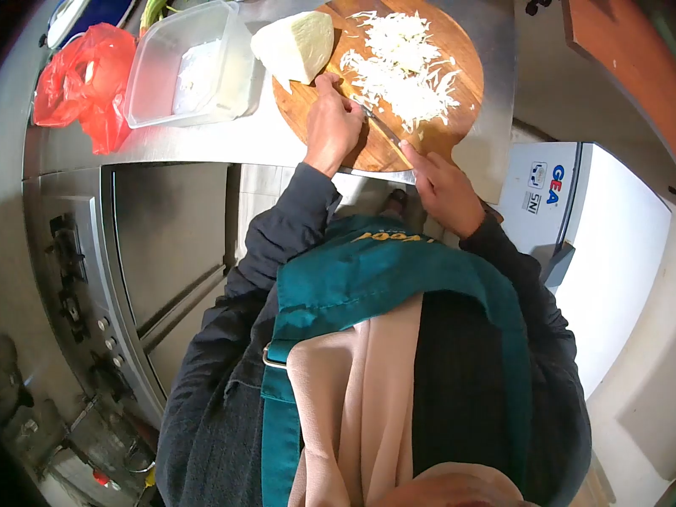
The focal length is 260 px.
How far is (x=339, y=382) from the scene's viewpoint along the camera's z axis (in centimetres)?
14.7

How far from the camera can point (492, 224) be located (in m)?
0.277

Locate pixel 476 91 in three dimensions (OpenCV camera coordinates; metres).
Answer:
(0.202, -0.243, 0.291)

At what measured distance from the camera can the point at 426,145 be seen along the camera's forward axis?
334mm

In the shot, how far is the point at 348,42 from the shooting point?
0.293 m

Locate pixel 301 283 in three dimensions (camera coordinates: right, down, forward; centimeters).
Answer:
(-3.1, 2.6, 22.1)

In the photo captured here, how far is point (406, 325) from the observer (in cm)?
16.0

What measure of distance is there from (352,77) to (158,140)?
373mm

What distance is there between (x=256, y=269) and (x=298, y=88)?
0.864 feet

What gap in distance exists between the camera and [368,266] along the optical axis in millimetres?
229

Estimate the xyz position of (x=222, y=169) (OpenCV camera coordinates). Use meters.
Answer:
(-0.522, -0.372, 1.041)

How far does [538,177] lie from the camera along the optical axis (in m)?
0.494

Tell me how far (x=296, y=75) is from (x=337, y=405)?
1.292 feet

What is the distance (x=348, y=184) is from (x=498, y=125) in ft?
3.040

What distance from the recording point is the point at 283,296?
0.712 ft

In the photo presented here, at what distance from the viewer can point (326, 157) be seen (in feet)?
0.900

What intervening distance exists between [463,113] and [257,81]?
0.322 m

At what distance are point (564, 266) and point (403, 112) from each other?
0.424 meters
